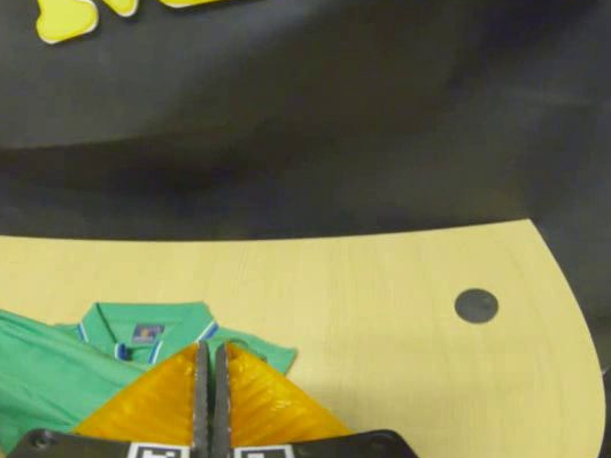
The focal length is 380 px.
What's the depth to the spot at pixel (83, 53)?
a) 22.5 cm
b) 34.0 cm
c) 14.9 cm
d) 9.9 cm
b
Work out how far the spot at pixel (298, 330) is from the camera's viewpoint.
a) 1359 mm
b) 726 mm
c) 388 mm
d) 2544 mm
c
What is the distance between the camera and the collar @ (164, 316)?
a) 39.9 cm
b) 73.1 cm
a
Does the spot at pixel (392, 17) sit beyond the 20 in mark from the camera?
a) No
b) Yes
a
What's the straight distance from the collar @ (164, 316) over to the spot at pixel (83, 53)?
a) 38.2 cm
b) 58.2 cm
a
